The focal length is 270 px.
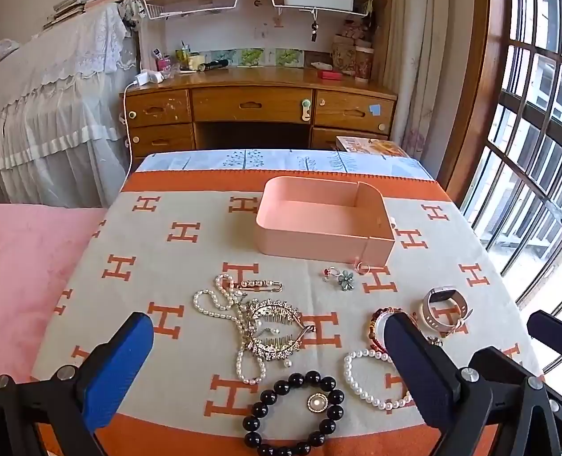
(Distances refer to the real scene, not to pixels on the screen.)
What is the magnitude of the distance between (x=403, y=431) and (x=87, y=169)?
1.461 metres

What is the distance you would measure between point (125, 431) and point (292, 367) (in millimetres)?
182

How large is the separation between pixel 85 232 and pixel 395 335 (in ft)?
2.343

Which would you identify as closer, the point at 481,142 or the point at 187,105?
the point at 481,142

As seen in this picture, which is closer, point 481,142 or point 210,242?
point 210,242

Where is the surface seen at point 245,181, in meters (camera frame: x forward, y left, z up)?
(0.496, 0.064, 0.085)

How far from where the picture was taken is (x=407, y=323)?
0.311ft

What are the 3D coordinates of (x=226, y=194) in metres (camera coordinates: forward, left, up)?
(0.463, 0.093, 0.059)

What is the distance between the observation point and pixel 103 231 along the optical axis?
38.0 cm

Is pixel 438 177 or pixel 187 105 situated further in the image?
pixel 187 105

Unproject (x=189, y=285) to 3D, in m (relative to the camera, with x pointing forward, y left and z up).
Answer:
(0.315, 0.111, -0.069)

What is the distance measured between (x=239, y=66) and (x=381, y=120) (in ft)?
2.772

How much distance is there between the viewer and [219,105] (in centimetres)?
100.9

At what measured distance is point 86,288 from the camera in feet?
0.968

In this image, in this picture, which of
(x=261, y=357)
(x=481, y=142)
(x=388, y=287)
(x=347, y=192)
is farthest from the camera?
(x=481, y=142)

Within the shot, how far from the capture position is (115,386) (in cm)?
6.7

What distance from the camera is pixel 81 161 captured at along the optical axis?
104.1cm

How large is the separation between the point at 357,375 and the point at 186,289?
21.7cm

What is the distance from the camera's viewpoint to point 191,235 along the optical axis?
0.382 meters

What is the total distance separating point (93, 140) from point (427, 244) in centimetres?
130.0

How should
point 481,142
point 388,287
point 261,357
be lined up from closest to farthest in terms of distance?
point 261,357
point 388,287
point 481,142

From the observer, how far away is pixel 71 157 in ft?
3.348

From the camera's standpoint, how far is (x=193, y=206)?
1.422 ft
